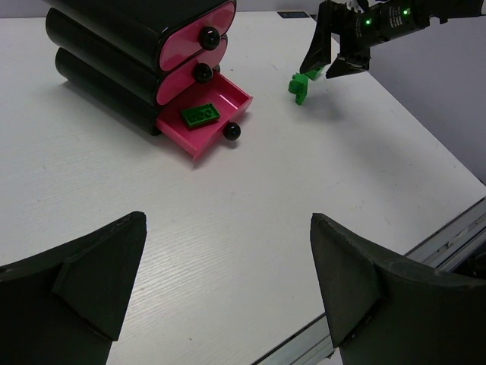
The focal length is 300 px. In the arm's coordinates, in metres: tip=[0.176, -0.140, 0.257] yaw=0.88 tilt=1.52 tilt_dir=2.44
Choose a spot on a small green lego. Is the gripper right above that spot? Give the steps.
Small green lego: at (196, 117)
Where the gripper would land: (172, 323)
Gap right in the image ≈ -0.007 m, ignoring height (the point only appears right of the landing spot because of the viewpoint)
Gap up in the image ≈ 0.312 m
Image right, in the arm's axes = (cos(yaw), sin(yaw)) = (cos(0.88), sin(0.88)) = (0.637, 0.771)
Image up, in the arm's axes = (-sin(yaw), cos(yaw)) = (-0.771, 0.637)
Move = gap right · image right + gap up · image up = -0.007 · (0.637, 0.771) + 0.312 · (-0.771, 0.637) = (-0.245, 0.193) m
Goal = tip + move = (0.176, -0.140) + (-0.245, 0.193) = (-0.069, 0.053) m
Length of the move = √((-0.245)² + 0.193²) = 0.312 m
Lined up (within 0.02 m)? 0.312 ≥ 0.02, so no
